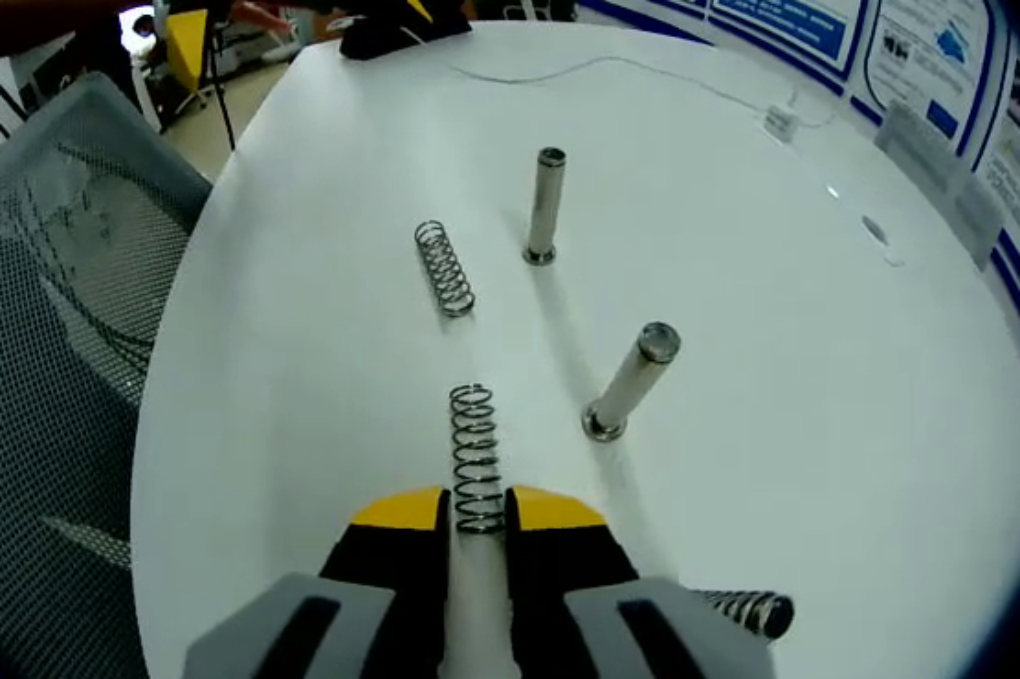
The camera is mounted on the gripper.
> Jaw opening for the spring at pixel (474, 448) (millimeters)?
16 mm
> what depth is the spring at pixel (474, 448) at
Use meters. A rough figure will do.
0.13 m
